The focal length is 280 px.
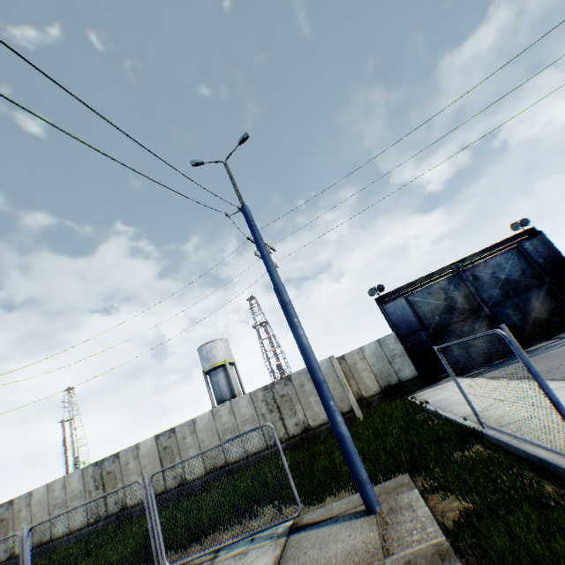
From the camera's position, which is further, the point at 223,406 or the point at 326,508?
the point at 223,406

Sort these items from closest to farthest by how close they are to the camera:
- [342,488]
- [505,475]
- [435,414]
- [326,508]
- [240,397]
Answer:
[505,475] < [326,508] < [342,488] < [435,414] < [240,397]

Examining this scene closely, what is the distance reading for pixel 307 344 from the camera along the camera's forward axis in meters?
6.63

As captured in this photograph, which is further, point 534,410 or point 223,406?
point 223,406

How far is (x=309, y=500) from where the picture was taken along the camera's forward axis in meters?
7.65

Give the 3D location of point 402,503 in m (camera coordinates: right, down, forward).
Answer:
(2.24, 4.15, 5.30)

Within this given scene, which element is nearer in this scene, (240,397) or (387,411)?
(387,411)

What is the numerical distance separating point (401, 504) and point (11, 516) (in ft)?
77.4

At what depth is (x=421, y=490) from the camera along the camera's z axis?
19.2 ft

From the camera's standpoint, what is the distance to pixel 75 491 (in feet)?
53.4

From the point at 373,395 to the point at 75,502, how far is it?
18.3 meters

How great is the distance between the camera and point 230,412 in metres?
15.7

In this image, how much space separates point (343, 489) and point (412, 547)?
13.4 ft

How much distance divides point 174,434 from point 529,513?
16459mm

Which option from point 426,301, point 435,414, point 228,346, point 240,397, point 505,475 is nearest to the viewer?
point 505,475

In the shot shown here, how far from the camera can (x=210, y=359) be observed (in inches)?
1379

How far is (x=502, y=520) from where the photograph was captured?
3.86 metres

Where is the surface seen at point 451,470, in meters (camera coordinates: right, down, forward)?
(3.45, 3.85, 5.77)

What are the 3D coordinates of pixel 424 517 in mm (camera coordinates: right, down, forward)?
(2302, 3822, 4590)

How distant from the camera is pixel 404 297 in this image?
18.8 meters

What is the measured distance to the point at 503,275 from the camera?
1777 centimetres

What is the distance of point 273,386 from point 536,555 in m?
13.2

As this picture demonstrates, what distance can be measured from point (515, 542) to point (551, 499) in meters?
1.12
